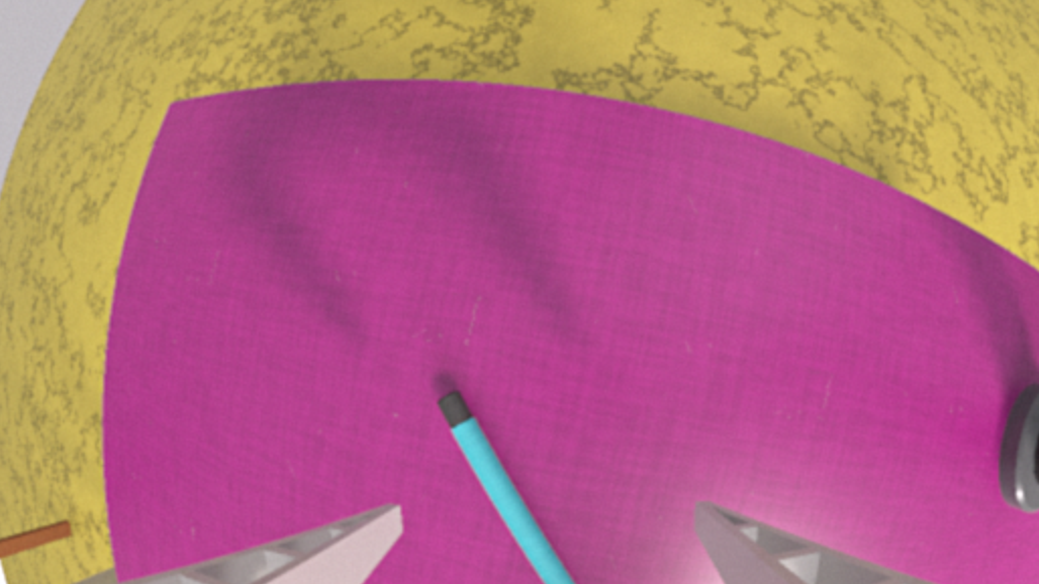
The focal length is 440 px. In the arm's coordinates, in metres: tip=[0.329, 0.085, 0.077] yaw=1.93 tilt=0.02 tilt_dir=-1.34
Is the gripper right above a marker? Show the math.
Marker: at (514, 510)
Where the gripper would land: (557, 467)
Offset right in the image ≈ -0.019 m
Offset up in the image ≈ -0.016 m
Image right, in the arm's axes = (cos(yaw), sin(yaw)) = (cos(1.93), sin(1.93)) = (-0.352, 0.936)
Image up, in the arm's axes = (-sin(yaw), cos(yaw)) = (-0.936, -0.352)
Move = offset right · image right + offset up · image up = -0.019 · (-0.352, 0.936) + (-0.016) · (-0.936, -0.352) = (0.022, -0.012) m
New position = tip + move = (0.329, 0.085) + (0.022, -0.012) = (0.351, 0.073) m
Distance to move = √(0.022² + (-0.012)²) = 0.025 m
Lined up (within 0.02 m)? 0.025 ≥ 0.02, so no
